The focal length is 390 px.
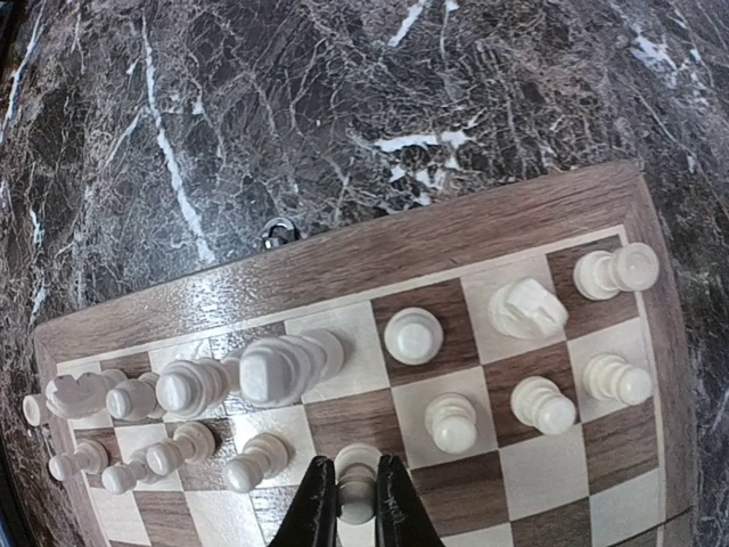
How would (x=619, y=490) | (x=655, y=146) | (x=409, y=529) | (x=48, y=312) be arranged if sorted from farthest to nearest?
(x=48, y=312) > (x=655, y=146) > (x=619, y=490) > (x=409, y=529)

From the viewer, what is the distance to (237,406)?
132 mm

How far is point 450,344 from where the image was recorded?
4.83 inches

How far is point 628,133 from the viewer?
0.141m

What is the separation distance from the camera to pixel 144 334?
14.2cm

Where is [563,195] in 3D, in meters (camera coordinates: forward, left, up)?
(0.121, -0.073, 0.028)

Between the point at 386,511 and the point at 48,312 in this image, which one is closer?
the point at 386,511

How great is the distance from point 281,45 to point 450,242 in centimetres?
13.5

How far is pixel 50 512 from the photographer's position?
0.173 metres

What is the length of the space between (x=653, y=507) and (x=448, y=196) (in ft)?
0.501

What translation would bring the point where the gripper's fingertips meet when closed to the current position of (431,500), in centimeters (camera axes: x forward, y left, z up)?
(2.4, -2.6, -2.6)

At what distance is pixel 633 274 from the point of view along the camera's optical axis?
8.6cm

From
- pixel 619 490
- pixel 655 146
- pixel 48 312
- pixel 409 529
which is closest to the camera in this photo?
pixel 409 529

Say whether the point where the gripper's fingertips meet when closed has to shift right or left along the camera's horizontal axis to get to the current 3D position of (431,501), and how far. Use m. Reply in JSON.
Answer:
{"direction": "right", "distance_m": 0.026}

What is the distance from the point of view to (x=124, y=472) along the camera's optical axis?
11.4 cm

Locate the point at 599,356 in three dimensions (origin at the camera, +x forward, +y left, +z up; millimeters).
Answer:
(111, -82, -27)

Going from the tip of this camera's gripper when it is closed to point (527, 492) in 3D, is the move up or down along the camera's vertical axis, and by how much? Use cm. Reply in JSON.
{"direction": "down", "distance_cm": 2.4}

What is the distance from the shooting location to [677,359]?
0.107 metres

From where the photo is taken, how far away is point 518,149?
0.489 ft

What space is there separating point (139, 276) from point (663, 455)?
24.1 cm

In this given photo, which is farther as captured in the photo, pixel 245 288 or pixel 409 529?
pixel 245 288

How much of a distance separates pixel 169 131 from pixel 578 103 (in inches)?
7.91

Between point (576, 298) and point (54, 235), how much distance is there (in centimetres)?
26.7

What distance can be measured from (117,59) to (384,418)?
25.7 centimetres

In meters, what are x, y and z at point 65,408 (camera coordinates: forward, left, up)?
(0.106, 0.101, -0.047)

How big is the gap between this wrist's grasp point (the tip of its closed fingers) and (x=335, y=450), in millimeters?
33

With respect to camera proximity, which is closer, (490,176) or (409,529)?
(409,529)
